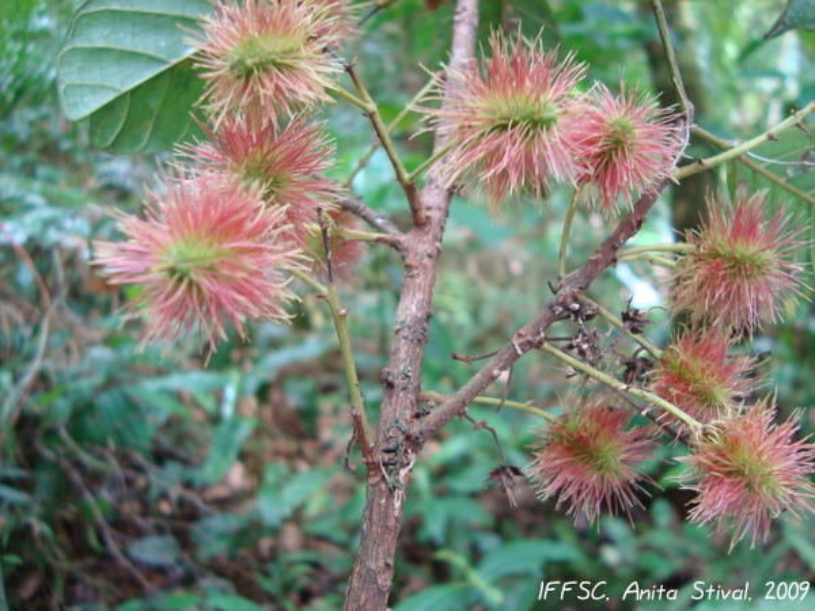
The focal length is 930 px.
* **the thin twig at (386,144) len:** 3.8 centimetres
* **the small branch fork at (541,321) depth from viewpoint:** 19.9 centimetres
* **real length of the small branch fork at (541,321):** 8.9 centimetres
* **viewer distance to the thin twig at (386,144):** 19.6 centimetres
